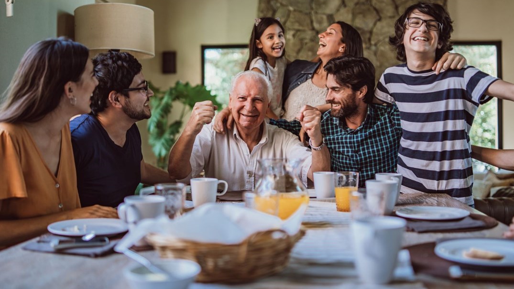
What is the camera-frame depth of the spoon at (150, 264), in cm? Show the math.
Edge pixels: (125, 249), (170, 277)
True span across the view ~ 8.5 cm
Span in the image = sqrt((170 - 125)**2 + (277 - 249)**2) = 53 px
Focal length ~ 490 px
Distance from the camera = focal length * true span / span in the image = 490 * 8.5 / 53 = 78.6 cm
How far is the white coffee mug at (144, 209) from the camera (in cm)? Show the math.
Edge pixels: (117, 212), (165, 202)
True span across the view ~ 10.0 cm
Span in the image = sqrt((165 - 117)**2 + (212 - 202)**2) = 49 px
Distance from the camera = focal length * true span / span in the image = 490 * 10.0 / 49 = 100.0 cm
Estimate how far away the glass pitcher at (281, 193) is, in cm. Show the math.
Edge pixels: (281, 159), (281, 219)
True span across the view ~ 14.8 cm
Span in the image = 219 - 159 = 60 px
Distance from the camera = focal length * true span / span in the image = 490 * 14.8 / 60 = 120.9 cm
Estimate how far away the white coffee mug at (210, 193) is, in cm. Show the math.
Edge pixels: (190, 189), (227, 189)
True span across the view ~ 10.9 cm
Span in the image = 227 - 190 = 37 px
Distance from the camera = focal length * true span / span in the image = 490 * 10.9 / 37 = 144.4 cm
